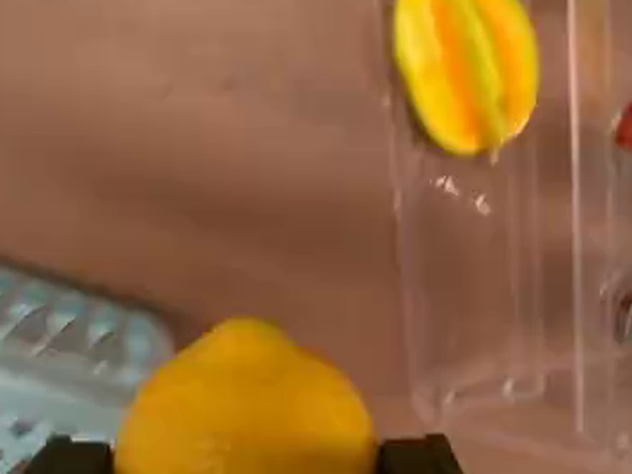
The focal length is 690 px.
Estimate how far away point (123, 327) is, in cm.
36.3
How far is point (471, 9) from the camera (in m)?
0.330
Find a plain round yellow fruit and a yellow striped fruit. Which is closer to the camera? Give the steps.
Plain round yellow fruit: at (245, 430), depth ~ 12.7 cm
Yellow striped fruit: at (466, 50), depth ~ 33.6 cm
Depths: 12.7 < 33.6
Answer: plain round yellow fruit
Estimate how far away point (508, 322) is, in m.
0.443
